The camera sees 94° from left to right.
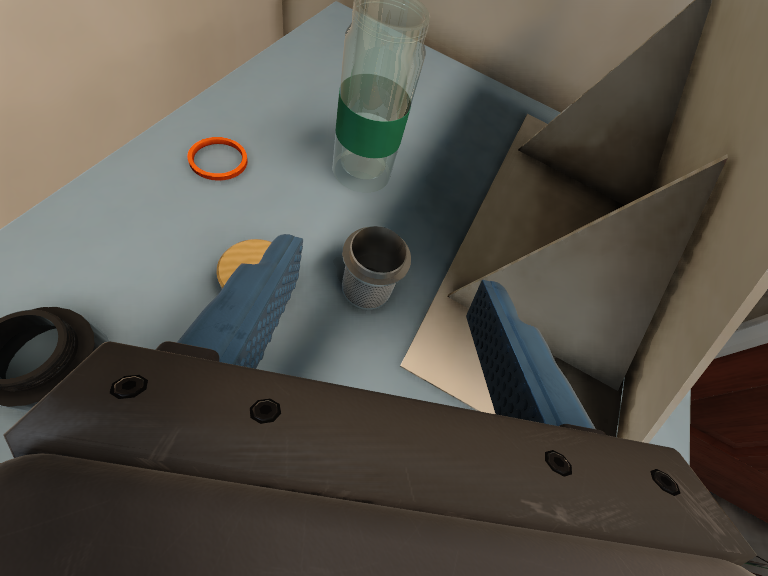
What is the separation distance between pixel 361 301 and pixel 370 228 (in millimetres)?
62

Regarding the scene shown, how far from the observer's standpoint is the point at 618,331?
270mm

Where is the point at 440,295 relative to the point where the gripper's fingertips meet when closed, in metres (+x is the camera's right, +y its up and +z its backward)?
(0.051, -0.011, -0.185)

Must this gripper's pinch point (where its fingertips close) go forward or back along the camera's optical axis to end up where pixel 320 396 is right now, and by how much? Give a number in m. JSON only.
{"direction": "back", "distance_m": 0.090}

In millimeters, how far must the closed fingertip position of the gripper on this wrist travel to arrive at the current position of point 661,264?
173

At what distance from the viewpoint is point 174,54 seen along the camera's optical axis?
1.610 ft

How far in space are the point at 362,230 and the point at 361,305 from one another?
2.65 inches

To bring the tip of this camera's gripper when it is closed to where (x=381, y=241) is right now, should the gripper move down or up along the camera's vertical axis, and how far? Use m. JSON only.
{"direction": "up", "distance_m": 0.035}

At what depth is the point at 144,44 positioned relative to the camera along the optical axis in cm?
44.7

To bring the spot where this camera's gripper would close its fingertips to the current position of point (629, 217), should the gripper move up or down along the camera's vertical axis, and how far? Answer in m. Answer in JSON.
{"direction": "up", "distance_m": 0.035}

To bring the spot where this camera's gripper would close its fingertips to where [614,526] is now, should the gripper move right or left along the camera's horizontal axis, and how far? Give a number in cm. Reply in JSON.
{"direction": "right", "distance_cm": 3.3}

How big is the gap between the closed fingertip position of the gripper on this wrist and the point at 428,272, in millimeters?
203

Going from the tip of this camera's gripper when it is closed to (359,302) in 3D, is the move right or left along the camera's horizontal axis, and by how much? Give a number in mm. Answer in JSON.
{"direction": "left", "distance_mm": 23}

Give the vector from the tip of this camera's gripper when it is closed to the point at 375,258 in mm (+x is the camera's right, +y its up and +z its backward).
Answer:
(-10, 23, -168)

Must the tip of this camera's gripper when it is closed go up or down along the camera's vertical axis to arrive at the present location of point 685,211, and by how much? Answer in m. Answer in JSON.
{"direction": "up", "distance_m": 0.035}

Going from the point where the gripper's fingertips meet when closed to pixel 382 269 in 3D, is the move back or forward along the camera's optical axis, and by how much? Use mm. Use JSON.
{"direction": "forward", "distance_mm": 177}

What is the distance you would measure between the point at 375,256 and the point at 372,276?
0.055 metres

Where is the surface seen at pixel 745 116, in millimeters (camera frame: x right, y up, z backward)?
(157, 74, -156)

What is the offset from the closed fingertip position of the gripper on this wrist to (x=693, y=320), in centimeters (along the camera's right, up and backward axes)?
(14.0, -1.9, -1.3)

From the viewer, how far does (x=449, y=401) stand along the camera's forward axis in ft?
0.968
